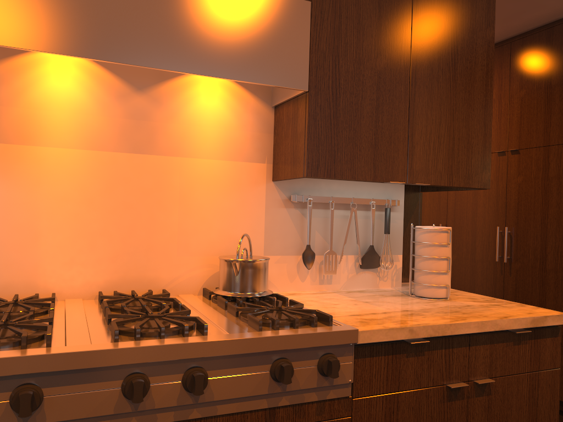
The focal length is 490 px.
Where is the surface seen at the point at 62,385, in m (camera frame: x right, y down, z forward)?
(-0.49, 0.39, 1.08)

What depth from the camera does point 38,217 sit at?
1.65m

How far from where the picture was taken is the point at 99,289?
1735mm

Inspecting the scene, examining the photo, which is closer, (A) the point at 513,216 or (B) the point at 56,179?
(B) the point at 56,179

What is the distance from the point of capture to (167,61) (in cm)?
152

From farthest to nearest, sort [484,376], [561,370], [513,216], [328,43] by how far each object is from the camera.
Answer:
[513,216]
[561,370]
[328,43]
[484,376]

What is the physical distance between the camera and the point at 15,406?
3.37 ft

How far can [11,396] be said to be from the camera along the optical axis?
1.04m

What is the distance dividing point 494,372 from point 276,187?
1.04 meters

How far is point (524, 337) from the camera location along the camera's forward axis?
1692 millimetres

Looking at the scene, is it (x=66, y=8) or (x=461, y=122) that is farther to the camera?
(x=461, y=122)

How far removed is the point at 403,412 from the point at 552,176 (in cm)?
239

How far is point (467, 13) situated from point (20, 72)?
5.66 ft

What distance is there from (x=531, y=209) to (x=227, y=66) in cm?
262

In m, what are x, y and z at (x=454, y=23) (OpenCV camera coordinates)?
(0.71, -0.77, 2.00)

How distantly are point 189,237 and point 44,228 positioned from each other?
1.65 feet

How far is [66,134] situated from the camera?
169cm

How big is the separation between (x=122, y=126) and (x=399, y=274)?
1.37 metres

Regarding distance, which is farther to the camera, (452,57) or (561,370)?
(561,370)

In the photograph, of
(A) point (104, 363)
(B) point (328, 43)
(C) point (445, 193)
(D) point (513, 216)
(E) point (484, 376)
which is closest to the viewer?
(A) point (104, 363)

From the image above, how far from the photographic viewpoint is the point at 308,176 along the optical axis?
1.73 metres

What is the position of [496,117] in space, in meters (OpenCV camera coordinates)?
(1.61, -0.70, 3.65)

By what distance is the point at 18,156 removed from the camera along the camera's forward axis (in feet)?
5.34
